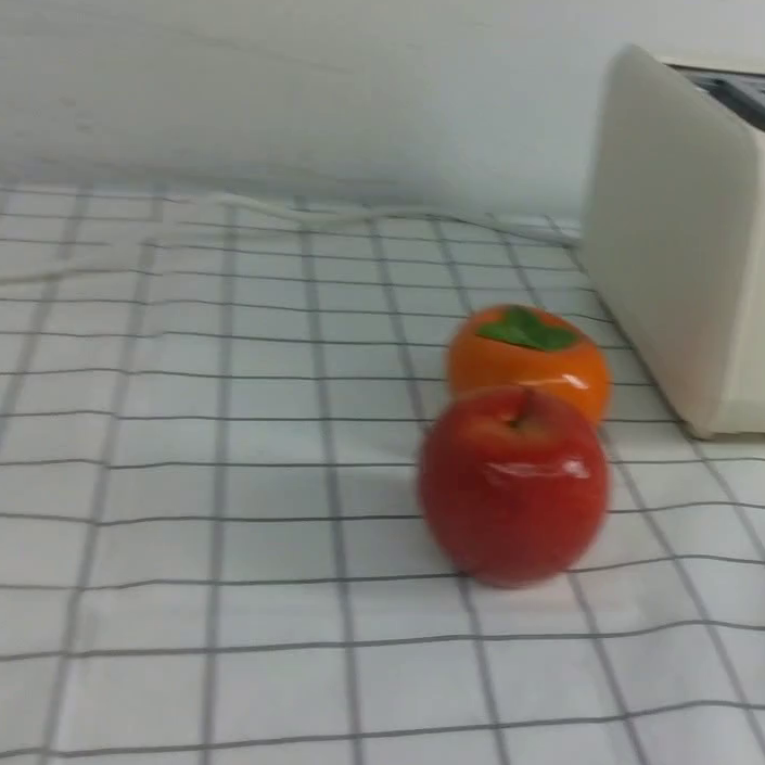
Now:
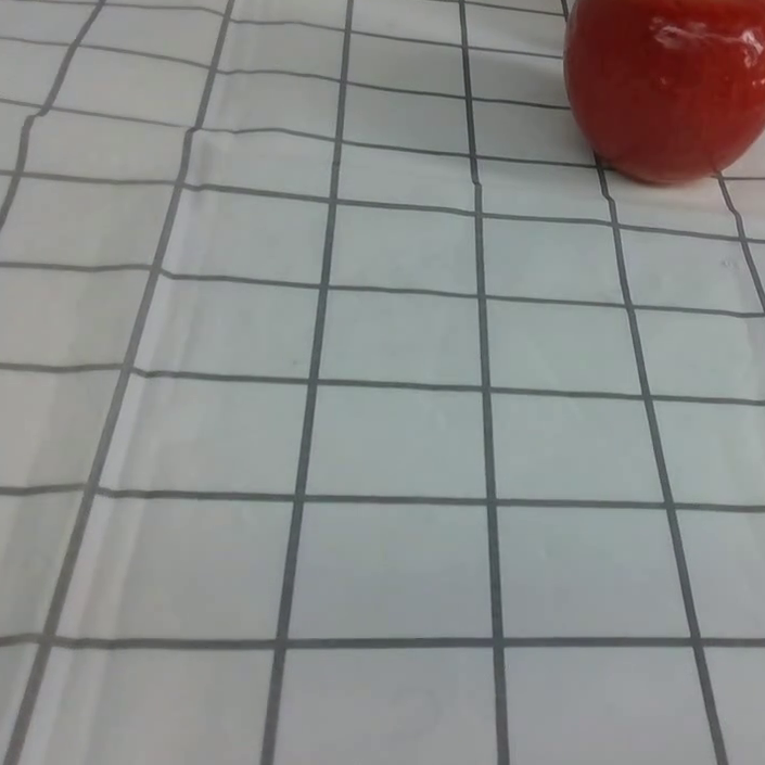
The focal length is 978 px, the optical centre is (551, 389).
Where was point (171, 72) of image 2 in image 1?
[53, 531]
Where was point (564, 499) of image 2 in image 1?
out of view
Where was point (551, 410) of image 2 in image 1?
out of view
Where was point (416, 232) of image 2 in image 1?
[291, 674]
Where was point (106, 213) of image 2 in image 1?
out of view
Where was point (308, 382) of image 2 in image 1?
out of view
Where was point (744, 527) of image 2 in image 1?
out of view
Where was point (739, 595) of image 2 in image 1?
out of view
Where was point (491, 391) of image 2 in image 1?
out of view
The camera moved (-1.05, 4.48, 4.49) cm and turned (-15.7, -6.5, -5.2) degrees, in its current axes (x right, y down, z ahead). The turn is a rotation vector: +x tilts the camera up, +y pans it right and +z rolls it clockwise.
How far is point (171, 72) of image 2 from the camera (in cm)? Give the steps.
Match in image 1: (53, 531)
Lens distortion: small
Without the rotation = (53, 531) rotated by (15.7, 6.5, 5.2) degrees = (186, 222)
Parallax in y = 222 − 72 = 150 px
Pixels from centre = 222 − 389 = -167 px
Depth = (focal length × move down − pixels from centre × move ahead) / parallax = (978 × 4.48 − (-167) × 4.49) / 150 = (4381.44 − (-749.83)) / 150 = 5131.27 / 150 = 34.2 cm
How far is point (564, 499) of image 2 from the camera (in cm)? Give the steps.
Match in image 1: out of view, so can't triangulate
Depth by eye ≈ 24.2 cm
